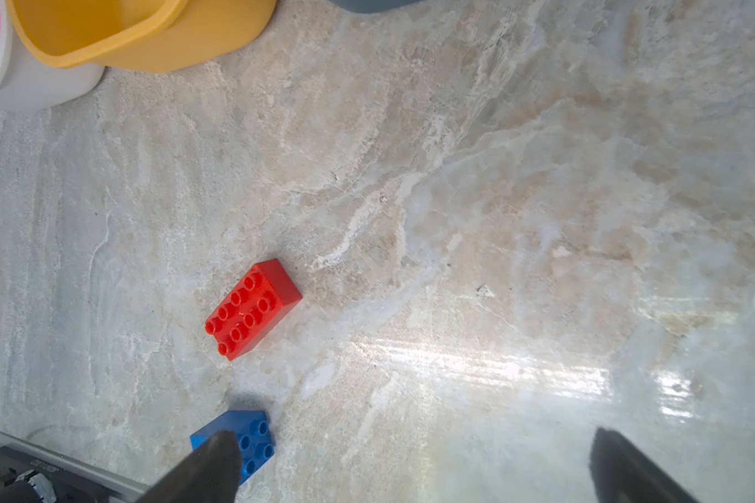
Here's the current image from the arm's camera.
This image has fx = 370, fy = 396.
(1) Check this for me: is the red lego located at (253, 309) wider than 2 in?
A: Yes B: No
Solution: B
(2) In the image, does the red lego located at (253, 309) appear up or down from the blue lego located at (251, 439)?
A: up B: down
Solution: A
